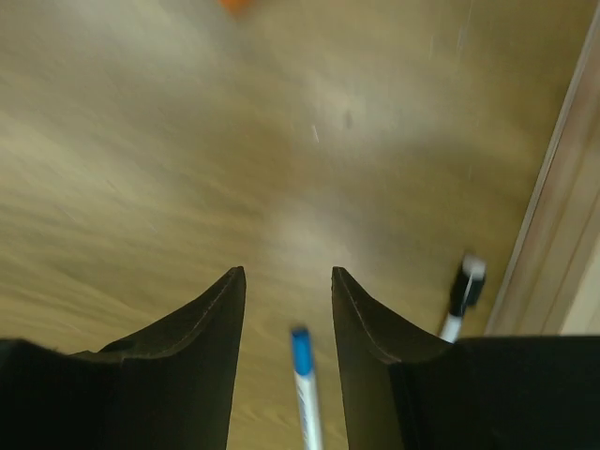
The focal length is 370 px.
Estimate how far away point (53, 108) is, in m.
0.179
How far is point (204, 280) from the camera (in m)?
0.220
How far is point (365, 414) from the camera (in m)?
0.063
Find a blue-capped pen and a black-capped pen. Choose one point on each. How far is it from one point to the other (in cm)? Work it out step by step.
Blue-capped pen: at (305, 394), depth: about 25.0 cm
Black-capped pen: at (463, 291), depth: about 22.9 cm
Gap across the image: about 12.4 cm
Depth gap = 25.0 - 22.9 = 2.1 cm
Straight-line distance = sqrt(gap across the image^2 + depth gap^2) = sqrt(12.4^2 + 2.1^2) = 12.6 cm
